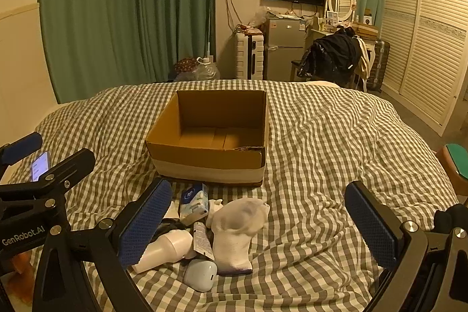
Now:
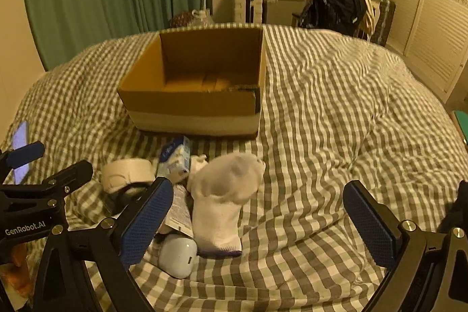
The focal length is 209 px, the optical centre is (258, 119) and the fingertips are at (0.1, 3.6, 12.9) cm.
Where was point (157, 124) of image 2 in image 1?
[178, 172]
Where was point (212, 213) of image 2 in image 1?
[229, 242]
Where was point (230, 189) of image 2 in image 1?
[243, 224]
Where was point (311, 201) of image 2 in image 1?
[305, 234]
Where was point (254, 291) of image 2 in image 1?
[262, 296]
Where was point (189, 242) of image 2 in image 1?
[211, 264]
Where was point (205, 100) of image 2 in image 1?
[220, 156]
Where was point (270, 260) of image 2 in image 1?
[274, 276]
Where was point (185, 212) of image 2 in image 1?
[207, 242]
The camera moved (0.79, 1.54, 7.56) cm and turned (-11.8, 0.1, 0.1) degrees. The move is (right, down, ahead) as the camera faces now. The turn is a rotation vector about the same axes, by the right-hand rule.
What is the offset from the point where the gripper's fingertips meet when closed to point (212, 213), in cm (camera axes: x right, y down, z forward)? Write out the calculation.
Match in image 1: (229, 242)
Lens distortion: too large to triangulate
Depth: about 18.8 cm
Right of the camera: about -4.6 cm
Down from the camera: about 9.3 cm
From the fingertips = (right, down, depth) - fingertips = (-4.6, 9.3, 18.8) - (0.1, 3.6, 12.9) = (-4.7, 5.7, 5.9) cm
Between the fingers? no
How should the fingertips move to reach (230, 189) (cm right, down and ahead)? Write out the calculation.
Match in image 1: (243, 224)
Lens distortion: noticeable, but triangulation still works here
Corrected for the turn = (243, 224) rotated by (11.8, -0.1, -0.1) degrees = (244, 175)
Disparity in x = 244 - 230 = 14 px
Pixels from centre = 244 - 258 = -14 px
Depth = (focal length * move right - pixels from centre * move ahead) / disparity = (209 * 0.79 - (-14) * 7.56) / 14 = (165.11 - (-105.84)) / 14 = 270.95 / 14 = 19.4 cm
Right of the camera: about -2.8 cm
Down from the camera: about 6.8 cm
From the fingertips = (right, down, depth) - fingertips = (-2.8, 6.8, 19.4) - (0.1, 3.6, 12.9) = (-2.9, 3.2, 6.5) cm
Between the fingers? no
